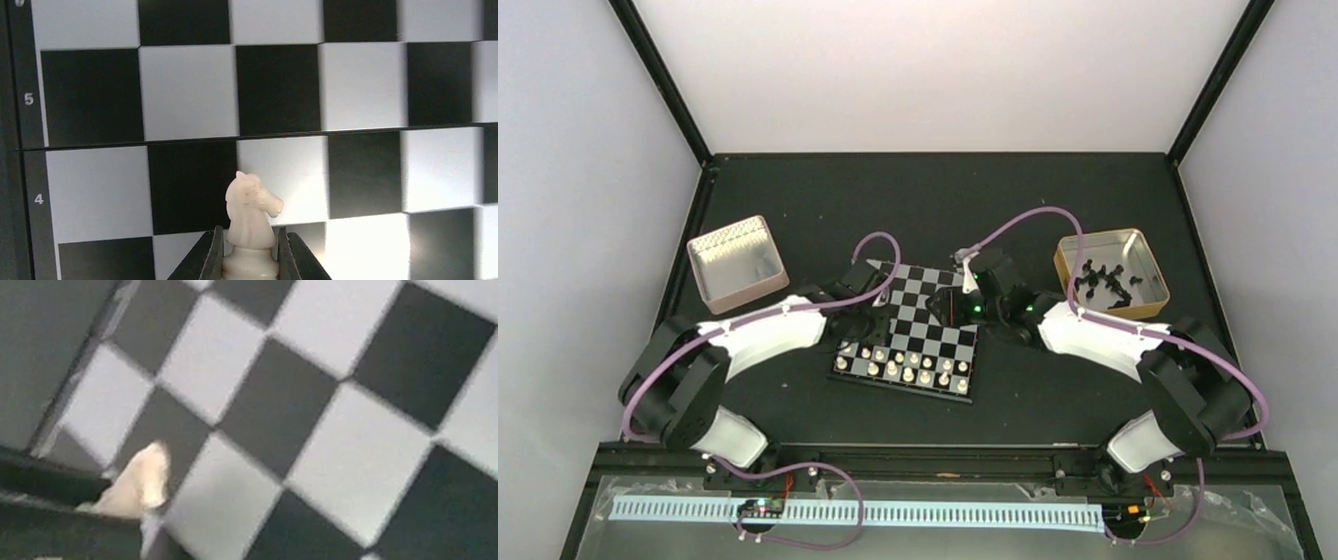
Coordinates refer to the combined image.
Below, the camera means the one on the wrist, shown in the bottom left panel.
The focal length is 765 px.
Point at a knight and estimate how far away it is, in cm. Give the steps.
Location: (137, 481)
Edges: (121, 471), (160, 504)
Span in pixels = sqrt((160 - 121)^2 + (504 - 471)^2) = 51 px
Actual span: about 1.5 cm
Distance = focal length * actual span / span in pixels = 765 * 1.5 / 51 = 22.5 cm
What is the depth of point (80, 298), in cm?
29.8
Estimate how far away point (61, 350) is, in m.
0.296
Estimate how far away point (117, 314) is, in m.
0.259
